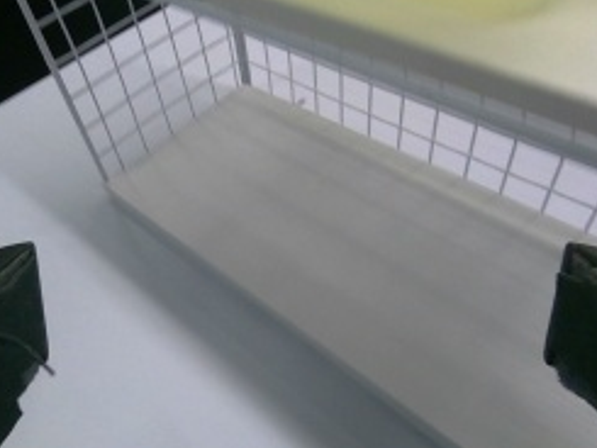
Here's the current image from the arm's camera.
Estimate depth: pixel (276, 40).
That's 162 mm.
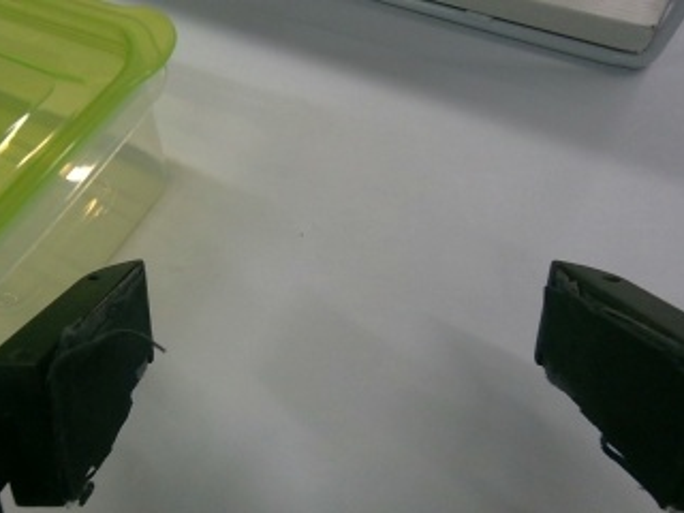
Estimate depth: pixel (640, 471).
That's 73 mm.
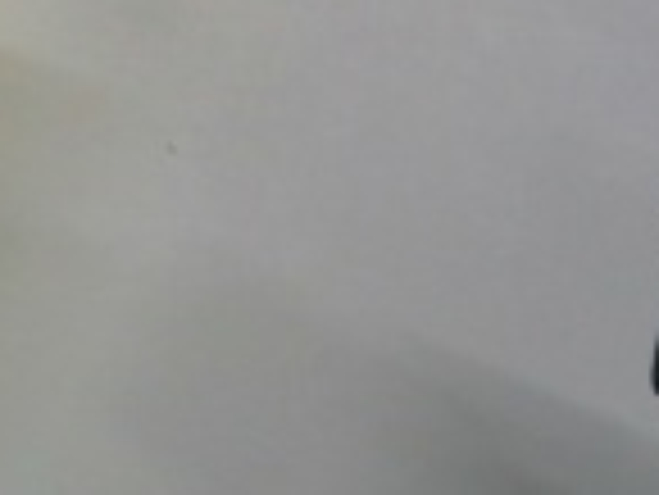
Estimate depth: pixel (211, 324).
That's 140 mm.
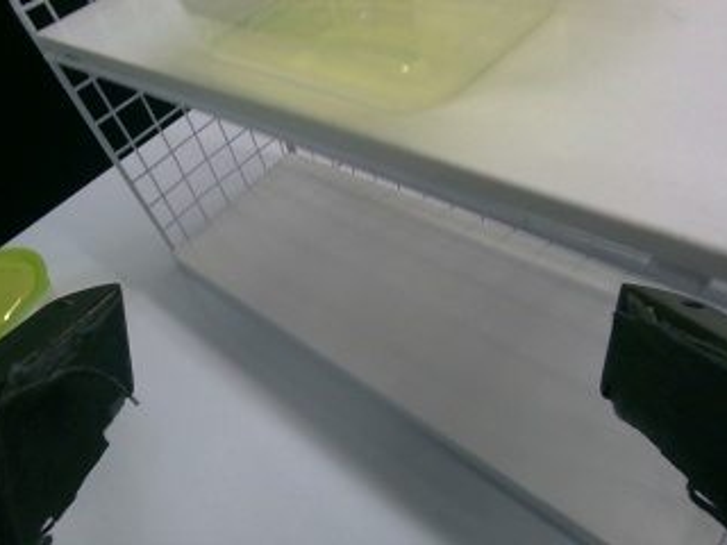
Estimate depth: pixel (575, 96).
That's 141 mm.
